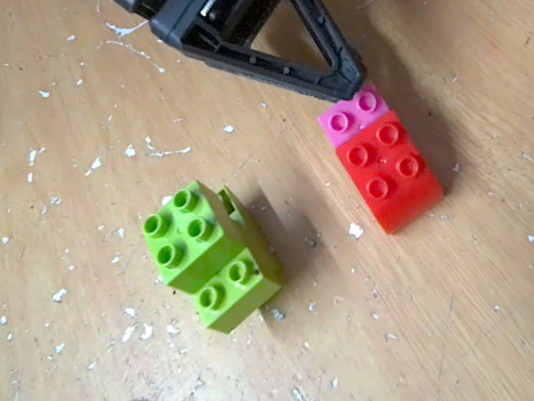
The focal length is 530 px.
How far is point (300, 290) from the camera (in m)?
0.257
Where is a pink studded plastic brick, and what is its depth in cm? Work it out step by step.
Location: (354, 113)
Opposite edges: (325, 133), (380, 96)
Size in the image = √((380 - 325)² + (133 - 96)²) = 66 px
Real size ≈ 3.0 cm
Depth = focal length × real size / size in the image = 530 × 3.0 / 66 = 24.1 cm
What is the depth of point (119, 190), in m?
0.323
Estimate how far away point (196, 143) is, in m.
0.318
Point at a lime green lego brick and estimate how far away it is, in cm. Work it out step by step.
Location: (238, 291)
Opposite edges: (203, 321), (260, 271)
Size in the image = √((260 - 203)² + (321 - 271)²) = 76 px
Real size ≈ 3.1 cm
Depth = focal length × real size / size in the image = 530 × 3.1 / 76 = 21.6 cm
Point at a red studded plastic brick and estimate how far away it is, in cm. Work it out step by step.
Location: (396, 182)
Opposite edges: (363, 132), (417, 216)
Size in the image = √((417 - 363)² + (216 - 132)²) = 100 px
Real size ≈ 4.4 cm
Depth = focal length × real size / size in the image = 530 × 4.4 / 100 = 23.3 cm
